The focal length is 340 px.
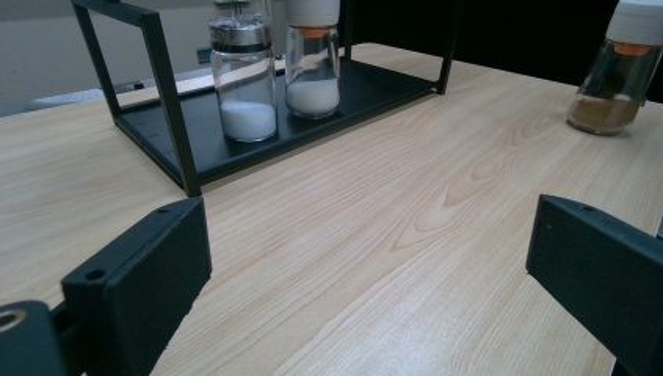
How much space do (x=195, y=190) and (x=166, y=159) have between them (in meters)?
0.060

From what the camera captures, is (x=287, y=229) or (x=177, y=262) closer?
(x=177, y=262)

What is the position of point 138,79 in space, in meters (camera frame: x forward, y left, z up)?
(1.507, 0.856, 0.484)

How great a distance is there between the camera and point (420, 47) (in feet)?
3.716

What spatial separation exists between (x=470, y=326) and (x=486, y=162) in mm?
206

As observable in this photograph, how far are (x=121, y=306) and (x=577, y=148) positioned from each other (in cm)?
45.0

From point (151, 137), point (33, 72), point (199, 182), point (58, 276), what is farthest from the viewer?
point (33, 72)

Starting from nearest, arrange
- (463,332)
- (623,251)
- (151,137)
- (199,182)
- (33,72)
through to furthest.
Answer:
(623,251) → (463,332) → (199,182) → (151,137) → (33,72)

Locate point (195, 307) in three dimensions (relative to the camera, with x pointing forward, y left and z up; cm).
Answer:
(19.5, 7.8, -6.9)

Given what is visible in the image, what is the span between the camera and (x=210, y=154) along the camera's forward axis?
32.6cm

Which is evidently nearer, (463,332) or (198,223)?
(198,223)

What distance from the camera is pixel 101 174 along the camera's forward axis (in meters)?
0.313

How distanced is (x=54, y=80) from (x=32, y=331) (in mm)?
1672

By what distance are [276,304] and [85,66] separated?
5.210 ft

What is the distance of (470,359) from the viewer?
0.172 meters

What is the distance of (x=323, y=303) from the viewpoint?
20.0 cm

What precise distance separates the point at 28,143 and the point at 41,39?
3.991 feet

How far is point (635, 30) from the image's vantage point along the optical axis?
34.0 centimetres

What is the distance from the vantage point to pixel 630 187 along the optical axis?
12.27 inches

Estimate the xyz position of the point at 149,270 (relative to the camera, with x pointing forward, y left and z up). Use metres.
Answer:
(0.068, 0.037, -0.017)

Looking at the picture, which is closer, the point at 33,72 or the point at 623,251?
the point at 623,251

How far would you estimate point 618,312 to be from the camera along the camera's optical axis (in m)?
0.069

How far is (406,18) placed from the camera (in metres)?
1.119
